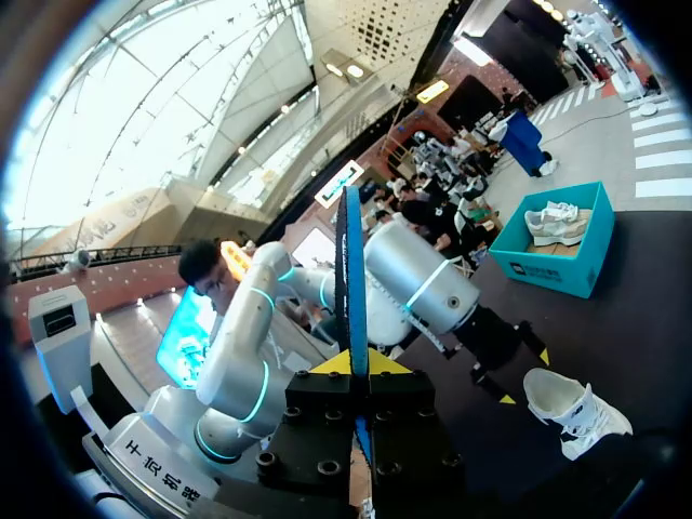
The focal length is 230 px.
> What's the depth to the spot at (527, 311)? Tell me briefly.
From where the picture was taken, the spot at (527, 311) is about 52.4 cm away.
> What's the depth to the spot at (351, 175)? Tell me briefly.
From where the picture was taken, the spot at (351, 175) is about 704.2 cm away.
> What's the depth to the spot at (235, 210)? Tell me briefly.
From where the picture was taken, the spot at (235, 210) is about 575.6 cm away.
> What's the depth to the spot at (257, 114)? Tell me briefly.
From where the picture was taken, the spot at (257, 114) is about 397.1 cm away.
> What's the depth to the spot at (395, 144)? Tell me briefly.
From where the picture was taken, the spot at (395, 144) is about 662.0 cm away.
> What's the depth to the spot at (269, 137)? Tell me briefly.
From where the picture was taken, the spot at (269, 137) is about 493.5 cm away.
